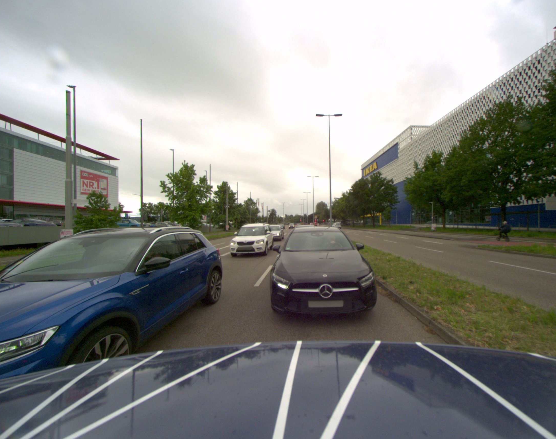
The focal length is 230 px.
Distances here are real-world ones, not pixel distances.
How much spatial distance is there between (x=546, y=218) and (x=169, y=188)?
184ft

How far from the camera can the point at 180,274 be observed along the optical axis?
141 inches

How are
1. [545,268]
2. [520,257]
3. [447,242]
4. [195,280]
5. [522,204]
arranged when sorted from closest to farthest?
[195,280], [545,268], [520,257], [447,242], [522,204]

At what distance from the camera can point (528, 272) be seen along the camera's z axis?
22.5 ft

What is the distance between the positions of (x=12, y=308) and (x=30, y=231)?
23.0m

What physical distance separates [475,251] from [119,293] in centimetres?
1719

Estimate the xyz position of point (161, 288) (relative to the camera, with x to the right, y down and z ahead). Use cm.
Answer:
(-149, 90, 315)

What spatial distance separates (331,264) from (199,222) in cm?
3236

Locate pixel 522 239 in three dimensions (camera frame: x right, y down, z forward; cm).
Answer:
(2182, 176, 1860)

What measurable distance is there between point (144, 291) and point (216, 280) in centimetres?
220

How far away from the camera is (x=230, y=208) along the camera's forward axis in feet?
164

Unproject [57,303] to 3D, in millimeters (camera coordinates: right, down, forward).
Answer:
(-2031, 785, 2346)

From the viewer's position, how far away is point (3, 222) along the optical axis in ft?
63.9

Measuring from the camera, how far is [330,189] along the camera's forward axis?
74.0 feet

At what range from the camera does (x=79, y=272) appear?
383cm

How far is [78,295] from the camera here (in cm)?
247

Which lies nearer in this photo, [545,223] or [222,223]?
[545,223]

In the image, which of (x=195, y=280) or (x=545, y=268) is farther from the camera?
(x=545, y=268)

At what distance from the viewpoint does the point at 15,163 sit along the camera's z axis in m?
67.5

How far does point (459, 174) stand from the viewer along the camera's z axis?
28091mm

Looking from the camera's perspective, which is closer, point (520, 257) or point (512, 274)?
point (512, 274)

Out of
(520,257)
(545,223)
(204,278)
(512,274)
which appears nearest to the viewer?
(204,278)

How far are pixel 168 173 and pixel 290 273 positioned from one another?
111 ft
